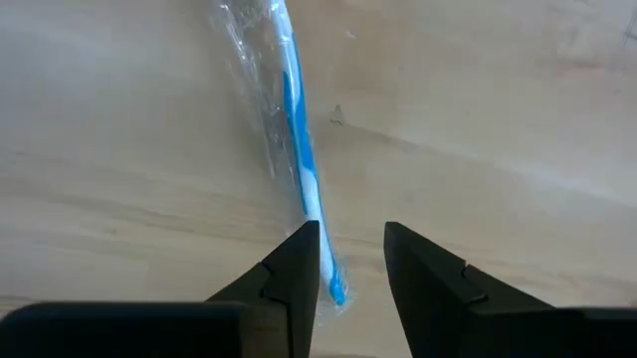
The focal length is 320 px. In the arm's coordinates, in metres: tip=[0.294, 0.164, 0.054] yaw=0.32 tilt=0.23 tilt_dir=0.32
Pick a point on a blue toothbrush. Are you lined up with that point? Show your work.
Blue toothbrush: at (302, 158)
Where the gripper would land: (323, 195)
Error right in the image ~ -0.010 m
Error up in the image ~ 0.018 m
Image right, in the arm's axes = (cos(yaw), sin(yaw)) = (cos(0.32), sin(0.32)) = (0.949, 0.315)
Image up, in the arm's axes = (-sin(yaw), cos(yaw)) = (-0.315, 0.949)
Move = error right * image right + error up * image up = -0.010 * (0.949, 0.315) + 0.018 * (-0.315, 0.949) = (-0.015, 0.014) m
Goal = tip + move = (0.294, 0.164) + (-0.015, 0.014) = (0.279, 0.178) m
Length of the move = sqrt((-0.015)**2 + 0.014**2) = 0.021 m
Lined up (within 0.02 m)? 0.021 >= 0.02, so no
